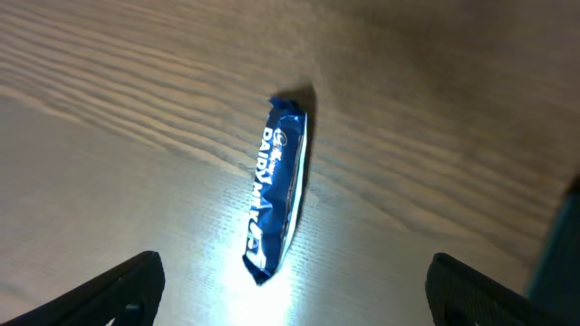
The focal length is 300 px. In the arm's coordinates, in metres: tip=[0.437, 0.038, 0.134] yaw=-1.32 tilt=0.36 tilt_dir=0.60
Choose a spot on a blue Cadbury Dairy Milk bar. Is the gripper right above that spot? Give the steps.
Blue Cadbury Dairy Milk bar: pixel (276, 191)
Going straight down, the gripper lands at: (314, 184)
Gap right in the picture ≈ -0.026 m
Gap up in the picture ≈ -0.003 m
Picture right, in the arm's axes = (cos(yaw), sin(yaw)) = (cos(-1.32), sin(-1.32)) = (0.248, -0.969)
Picture up, in the arm's axes = (-sin(yaw), cos(yaw)) = (0.969, 0.248)
Move = gap right × picture right + gap up × picture up = -0.026 × (0.248, -0.969) + (-0.003) × (0.969, 0.248) = (-0.009, 0.024) m
Goal = tip + move = (0.437, 0.038) + (-0.009, 0.024) = (0.428, 0.062) m
Distance to move = √((-0.009)² + 0.024²) = 0.026 m
Lined up (within 0.02 m)? 0.026 ≥ 0.02, so no
